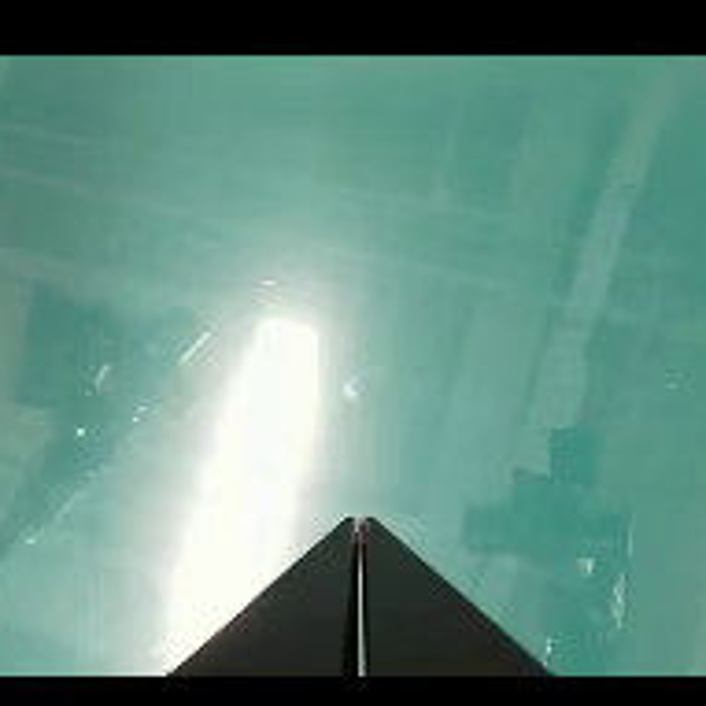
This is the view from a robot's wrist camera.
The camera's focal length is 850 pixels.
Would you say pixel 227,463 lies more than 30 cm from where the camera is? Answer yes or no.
Yes.
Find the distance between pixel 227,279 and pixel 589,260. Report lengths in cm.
Looks like 16.2 cm.
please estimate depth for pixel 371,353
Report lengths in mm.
I'd say 384 mm.
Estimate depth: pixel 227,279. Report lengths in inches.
15.6 in, roughly.
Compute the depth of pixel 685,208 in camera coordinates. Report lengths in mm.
I'd say 373 mm.
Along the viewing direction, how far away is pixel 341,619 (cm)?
About 12.8 cm from the camera.
